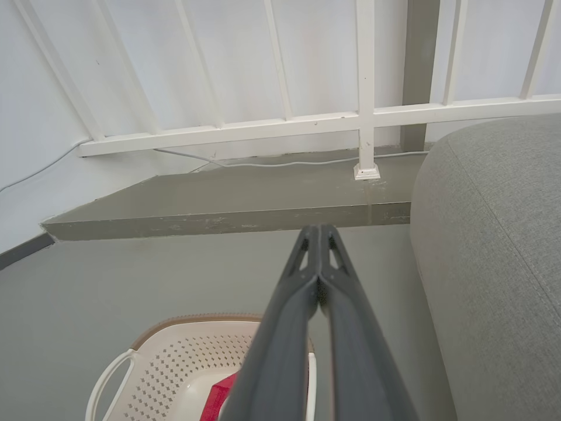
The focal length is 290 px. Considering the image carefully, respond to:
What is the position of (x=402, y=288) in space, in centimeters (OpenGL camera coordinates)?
(25.6, -16.5, -58.2)

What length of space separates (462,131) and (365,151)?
35.8 centimetres

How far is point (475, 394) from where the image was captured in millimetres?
263

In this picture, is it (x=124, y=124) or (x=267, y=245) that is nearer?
(x=267, y=245)

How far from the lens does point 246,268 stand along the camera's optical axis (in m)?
0.72

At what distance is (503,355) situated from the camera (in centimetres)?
22.1

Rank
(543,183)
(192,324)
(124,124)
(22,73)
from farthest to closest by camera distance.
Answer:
(124,124)
(22,73)
(192,324)
(543,183)

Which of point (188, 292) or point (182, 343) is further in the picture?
point (188, 292)

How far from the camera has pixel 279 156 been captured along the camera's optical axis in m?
1.02

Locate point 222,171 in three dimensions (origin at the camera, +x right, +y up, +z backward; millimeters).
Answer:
(-197, 135, -1009)

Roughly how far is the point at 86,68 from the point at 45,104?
0.486 feet

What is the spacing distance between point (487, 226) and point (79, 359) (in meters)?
0.77

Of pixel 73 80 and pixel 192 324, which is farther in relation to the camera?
pixel 73 80

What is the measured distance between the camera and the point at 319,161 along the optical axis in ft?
3.08

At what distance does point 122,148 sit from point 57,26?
33.4 cm

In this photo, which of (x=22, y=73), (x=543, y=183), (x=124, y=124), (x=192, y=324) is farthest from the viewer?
(x=124, y=124)

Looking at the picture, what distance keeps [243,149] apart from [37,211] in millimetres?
665

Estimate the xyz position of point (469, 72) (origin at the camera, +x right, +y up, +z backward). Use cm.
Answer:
(48.0, 35.1, -67.8)

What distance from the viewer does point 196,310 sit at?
25.76 inches

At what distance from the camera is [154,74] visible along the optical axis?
956 mm

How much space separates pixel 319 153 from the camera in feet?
3.22

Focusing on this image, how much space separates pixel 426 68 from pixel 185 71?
0.74 m

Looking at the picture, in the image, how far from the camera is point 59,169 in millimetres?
906
